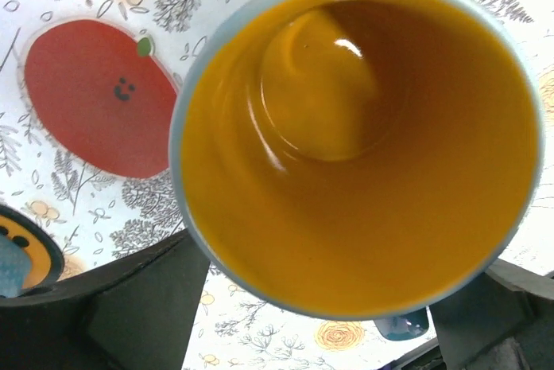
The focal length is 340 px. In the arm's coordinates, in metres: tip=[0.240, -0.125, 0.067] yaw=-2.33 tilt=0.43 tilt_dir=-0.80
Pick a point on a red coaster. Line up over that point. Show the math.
Red coaster: at (99, 87)
Where the gripper would land: (312, 175)
Error right in the picture ≈ -0.111 m
Error up in the picture ≈ 0.052 m
Picture right, in the arm's axes = (cos(yaw), sin(yaw)) = (cos(-2.33), sin(-2.33)) = (-0.688, -0.725)
Picture up, in the arm's axes = (-sin(yaw), cos(yaw)) = (0.725, -0.688)
Move = error right × picture right + error up × picture up = -0.111 × (-0.688, -0.725) + 0.052 × (0.725, -0.688) = (0.114, 0.045) m
Goal = tip + move = (0.240, -0.125) + (0.114, 0.045) = (0.354, -0.080) m
Length of the move = √(0.114² + 0.045²) = 0.123 m
Lined up before the move (within 0.02 m)? 0.123 ≥ 0.02, so no
